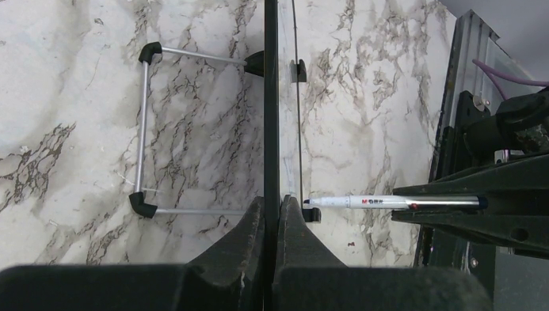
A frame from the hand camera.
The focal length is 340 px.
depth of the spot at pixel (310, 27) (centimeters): 44.3
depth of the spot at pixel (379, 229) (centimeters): 39.1
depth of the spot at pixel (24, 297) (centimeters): 3.3
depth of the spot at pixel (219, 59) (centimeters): 35.9
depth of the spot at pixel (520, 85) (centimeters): 67.5
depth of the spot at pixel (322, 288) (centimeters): 3.3
